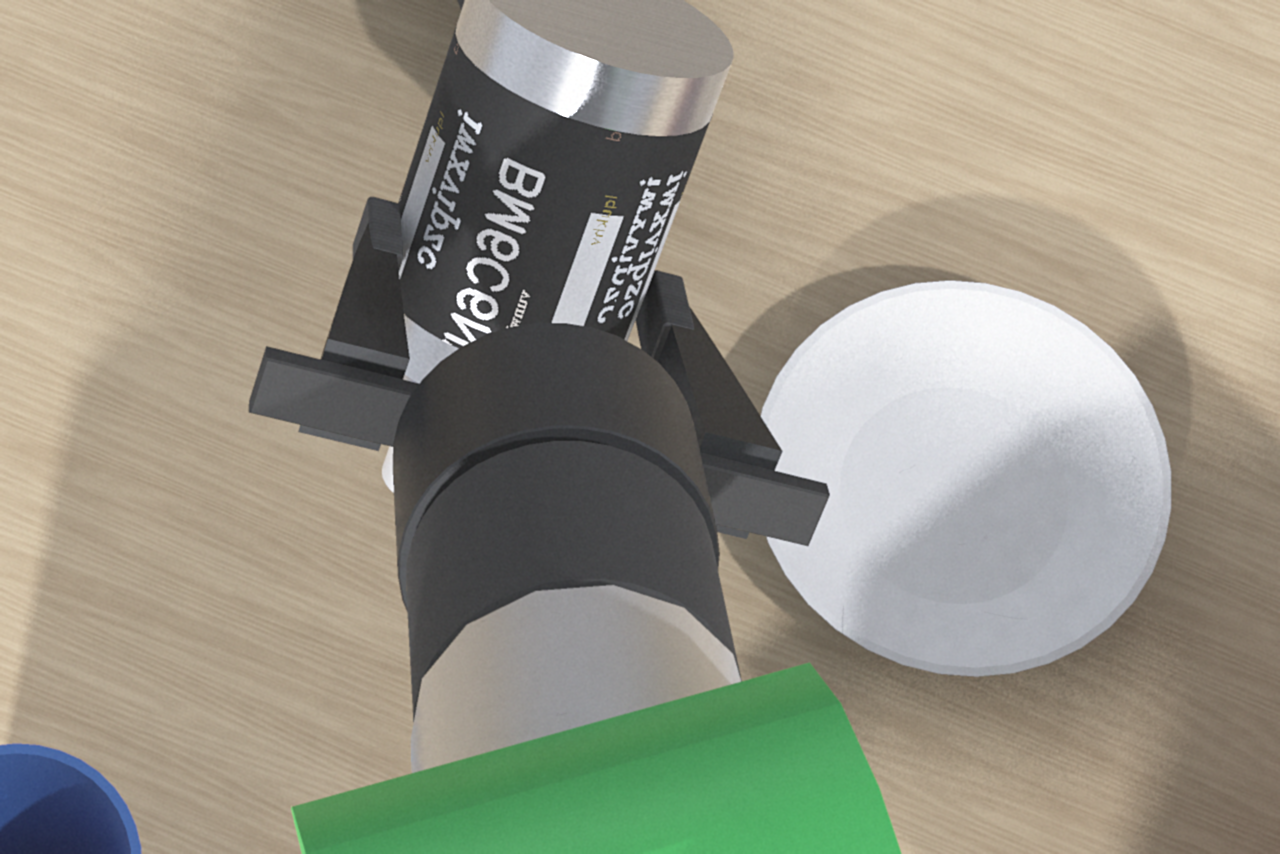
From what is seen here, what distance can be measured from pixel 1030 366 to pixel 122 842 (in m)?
0.352

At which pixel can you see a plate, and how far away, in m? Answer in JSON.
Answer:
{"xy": [969, 477], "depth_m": 1.042}

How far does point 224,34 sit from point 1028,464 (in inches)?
12.73

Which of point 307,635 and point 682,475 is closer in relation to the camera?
point 682,475

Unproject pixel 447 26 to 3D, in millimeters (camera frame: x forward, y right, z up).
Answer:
(1098, -69, 144)

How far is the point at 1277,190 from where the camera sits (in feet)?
3.584

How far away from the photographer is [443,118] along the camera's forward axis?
71.3 cm

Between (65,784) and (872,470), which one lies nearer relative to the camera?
(65,784)

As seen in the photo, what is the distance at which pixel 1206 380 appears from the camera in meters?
1.064

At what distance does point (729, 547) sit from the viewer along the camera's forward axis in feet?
3.388

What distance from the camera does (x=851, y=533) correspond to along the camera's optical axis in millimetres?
1033

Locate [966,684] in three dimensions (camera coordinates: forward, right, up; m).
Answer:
(1.020, 0.109, -0.086)

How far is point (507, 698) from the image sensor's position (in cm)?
53.9

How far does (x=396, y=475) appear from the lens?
0.645 m

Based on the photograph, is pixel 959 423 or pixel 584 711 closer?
pixel 584 711

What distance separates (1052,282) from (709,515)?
474 mm

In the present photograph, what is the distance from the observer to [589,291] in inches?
28.28

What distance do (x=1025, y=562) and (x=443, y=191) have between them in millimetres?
377
